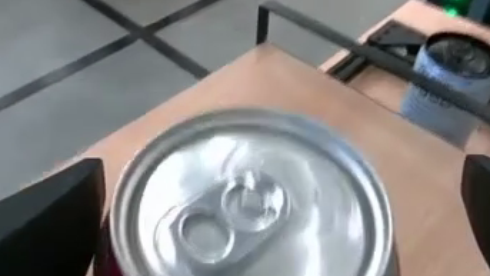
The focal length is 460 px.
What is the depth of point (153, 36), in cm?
211.1
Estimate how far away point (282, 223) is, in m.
0.092
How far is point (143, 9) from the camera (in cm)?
229.0
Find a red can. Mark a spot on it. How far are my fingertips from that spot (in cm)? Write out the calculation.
Where the fingertips would meet: at (283, 182), depth ≈ 11.0 cm
Red can: at (252, 226), depth ≈ 9.1 cm
Forward = object depth - fingertip depth = 9.1 - 11.0 = -1.9 cm
Right of the fingertips ≈ -0.8 cm
Down from the fingertips ≈ 0.6 cm
Total distance = sqrt(forward^2 + right^2 + down^2) = sqrt((-1.9)^2 + (-0.8)^2 + 0.6^2) = 2.1 cm
